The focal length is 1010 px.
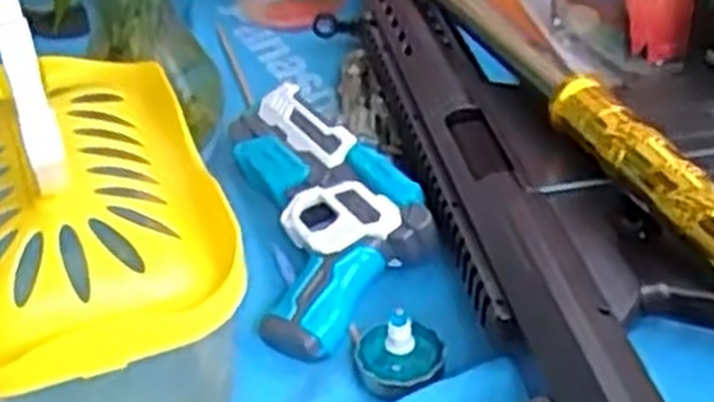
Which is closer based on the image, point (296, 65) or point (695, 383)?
point (695, 383)

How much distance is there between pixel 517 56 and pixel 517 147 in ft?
0.200

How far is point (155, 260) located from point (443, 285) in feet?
0.541

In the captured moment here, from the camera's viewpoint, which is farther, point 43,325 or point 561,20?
point 561,20

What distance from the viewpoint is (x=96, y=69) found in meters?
0.467

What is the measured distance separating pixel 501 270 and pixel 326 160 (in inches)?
5.28

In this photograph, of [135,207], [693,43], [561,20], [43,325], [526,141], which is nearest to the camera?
[43,325]

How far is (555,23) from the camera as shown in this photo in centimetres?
67.4

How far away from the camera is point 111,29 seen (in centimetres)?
55.3

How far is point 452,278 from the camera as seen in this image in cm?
48.2

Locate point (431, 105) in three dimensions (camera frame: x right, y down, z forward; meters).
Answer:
(0.039, -0.050, 0.537)

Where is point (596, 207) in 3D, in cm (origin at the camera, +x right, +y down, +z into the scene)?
(11.3, 0.3, 48.2)

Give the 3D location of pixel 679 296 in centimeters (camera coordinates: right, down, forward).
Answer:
(13.4, 4.0, 42.7)

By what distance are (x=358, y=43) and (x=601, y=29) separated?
15.4cm

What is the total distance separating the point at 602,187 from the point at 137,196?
221 mm

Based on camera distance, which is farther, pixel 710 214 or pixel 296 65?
pixel 296 65

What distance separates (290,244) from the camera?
525 millimetres

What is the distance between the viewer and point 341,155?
0.527 metres

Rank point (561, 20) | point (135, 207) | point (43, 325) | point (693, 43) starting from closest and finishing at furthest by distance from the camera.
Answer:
point (43, 325) → point (135, 207) → point (693, 43) → point (561, 20)

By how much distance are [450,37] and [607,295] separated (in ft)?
0.742

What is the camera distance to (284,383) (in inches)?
18.14

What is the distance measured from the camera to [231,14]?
0.728m

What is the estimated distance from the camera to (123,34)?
55.4 centimetres
